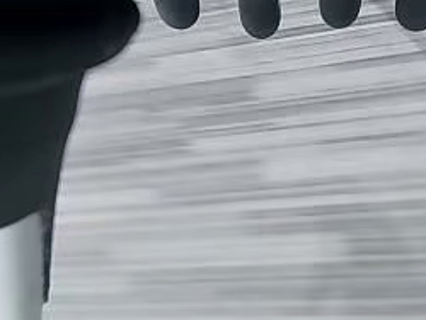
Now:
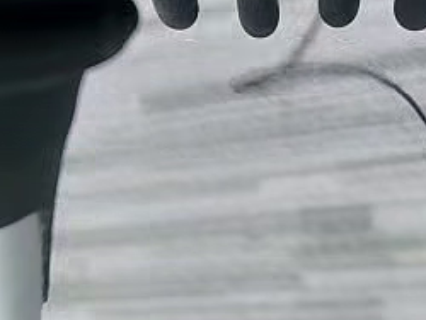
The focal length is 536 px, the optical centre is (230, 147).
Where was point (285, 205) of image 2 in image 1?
[141, 80]
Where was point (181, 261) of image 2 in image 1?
hidden
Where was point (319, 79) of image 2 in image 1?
out of view
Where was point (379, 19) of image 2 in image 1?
out of view
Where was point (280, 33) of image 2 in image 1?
out of view
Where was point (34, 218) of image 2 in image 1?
on the gripper
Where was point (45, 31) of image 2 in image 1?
on the gripper
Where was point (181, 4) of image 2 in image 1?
on the gripper
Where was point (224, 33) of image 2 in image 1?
out of view
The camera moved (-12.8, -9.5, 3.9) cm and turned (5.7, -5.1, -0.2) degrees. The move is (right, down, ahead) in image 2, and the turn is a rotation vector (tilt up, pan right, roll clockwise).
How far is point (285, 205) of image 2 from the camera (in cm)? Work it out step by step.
Match in image 1: (141, 80)
Lens distortion: small
Corrected for the turn = (141, 80) rotated by (-5.7, 5.1, 0.2) degrees = (190, 134)
Disparity in x = 190 - 285 = -95 px
Pixels from centre = 190 - 230 = -40 px
Depth = (focal length * move right - pixels from centre * move ahead) / disparity = (536 * (-12.8) - (-40) * 3.9) / (-95) = (-6860.8 - (-156)) / (-95) = -6704.8 / (-95) = 70.6 cm
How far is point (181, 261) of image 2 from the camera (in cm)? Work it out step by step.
Match in image 1: hidden, so can't triangulate
Depth by eye: about 75.8 cm
